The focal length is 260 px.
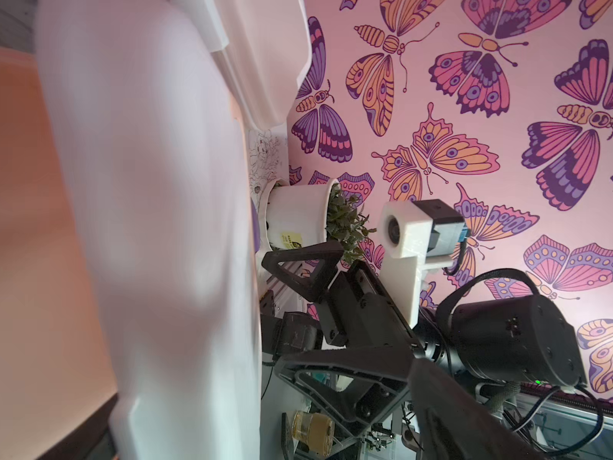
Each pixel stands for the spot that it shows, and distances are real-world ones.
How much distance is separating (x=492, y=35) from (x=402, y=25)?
0.170 meters

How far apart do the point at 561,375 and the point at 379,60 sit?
0.601 metres

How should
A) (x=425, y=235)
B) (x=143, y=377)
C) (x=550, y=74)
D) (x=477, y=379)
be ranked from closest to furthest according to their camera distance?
(x=143, y=377)
(x=425, y=235)
(x=477, y=379)
(x=550, y=74)

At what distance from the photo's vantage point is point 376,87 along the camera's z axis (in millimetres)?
599

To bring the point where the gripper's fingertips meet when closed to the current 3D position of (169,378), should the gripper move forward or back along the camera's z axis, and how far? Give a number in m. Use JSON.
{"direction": "back", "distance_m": 0.025}

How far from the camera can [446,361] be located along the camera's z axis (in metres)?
0.229

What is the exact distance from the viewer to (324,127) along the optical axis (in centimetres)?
66.1

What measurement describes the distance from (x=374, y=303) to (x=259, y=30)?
23.0cm

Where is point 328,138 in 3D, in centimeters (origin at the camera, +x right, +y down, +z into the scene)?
(5.3, -22.3, 66.7)

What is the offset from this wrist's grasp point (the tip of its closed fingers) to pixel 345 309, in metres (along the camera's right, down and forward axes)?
(0.040, 0.022, 0.151)

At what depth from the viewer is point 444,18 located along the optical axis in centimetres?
52.5

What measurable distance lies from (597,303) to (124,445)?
2.717 ft

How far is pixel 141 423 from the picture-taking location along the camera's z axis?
2.62 inches

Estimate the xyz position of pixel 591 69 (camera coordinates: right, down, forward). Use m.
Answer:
(0.508, -0.268, 0.481)

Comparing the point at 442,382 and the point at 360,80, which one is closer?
the point at 442,382

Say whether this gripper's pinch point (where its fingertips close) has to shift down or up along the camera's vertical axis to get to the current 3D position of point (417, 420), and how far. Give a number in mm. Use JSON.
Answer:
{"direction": "down", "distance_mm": 18}

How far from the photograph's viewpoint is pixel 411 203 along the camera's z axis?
19.7 centimetres

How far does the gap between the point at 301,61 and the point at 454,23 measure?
0.430m

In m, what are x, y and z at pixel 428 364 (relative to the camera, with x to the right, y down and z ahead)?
(0.043, 0.044, 0.093)

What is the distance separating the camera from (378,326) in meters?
0.205

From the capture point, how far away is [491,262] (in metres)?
0.617

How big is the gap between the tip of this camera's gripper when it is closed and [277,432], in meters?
0.714

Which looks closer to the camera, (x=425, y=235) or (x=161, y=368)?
(x=161, y=368)

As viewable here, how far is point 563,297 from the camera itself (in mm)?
586

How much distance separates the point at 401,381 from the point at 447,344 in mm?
96

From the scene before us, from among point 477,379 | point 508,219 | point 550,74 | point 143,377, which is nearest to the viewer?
point 143,377
